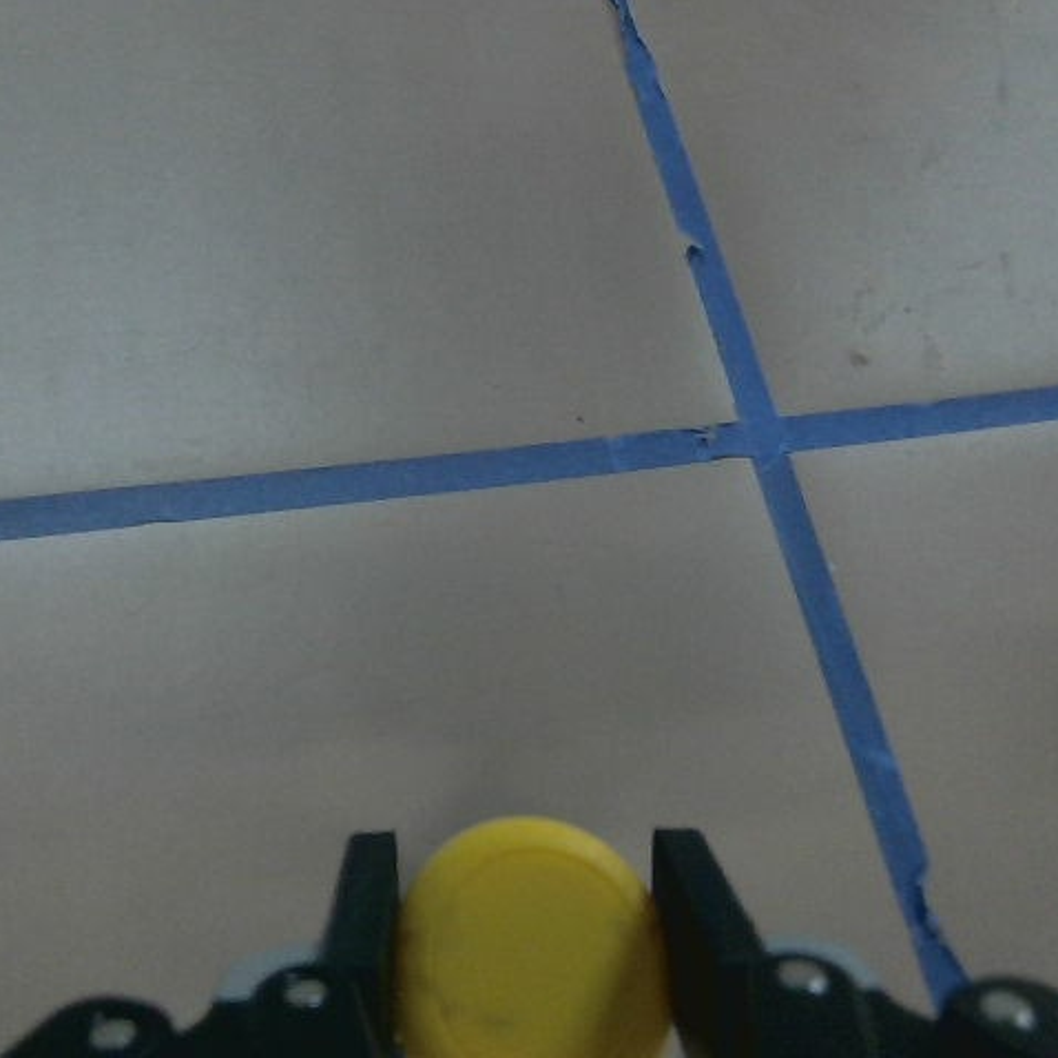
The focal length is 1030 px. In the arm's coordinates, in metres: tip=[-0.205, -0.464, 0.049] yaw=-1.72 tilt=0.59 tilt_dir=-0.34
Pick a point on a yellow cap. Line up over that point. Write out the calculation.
Yellow cap: pixel (527, 930)
Going straight down, the gripper lands at: (522, 897)
Gap right in the picture: about -0.003 m
Gap up in the picture: about -0.007 m
Picture right, in the arm's axes = (cos(yaw), sin(yaw)) = (cos(-1.72), sin(-1.72)) = (-0.149, -0.989)
Picture up, in the arm's axes = (-sin(yaw), cos(yaw)) = (0.989, -0.149)
Move = gap right * picture right + gap up * picture up = -0.003 * (-0.149, -0.989) + (-0.007) * (0.989, -0.149) = (-0.006, 0.004) m
Target = tip + move = (-0.205, -0.464) + (-0.006, 0.004) = (-0.211, -0.460) m
Length of the move = sqrt((-0.006)^2 + 0.004^2) = 0.007 m
Lined up already (within 0.02 m)? 0.007 < 0.02, so yes
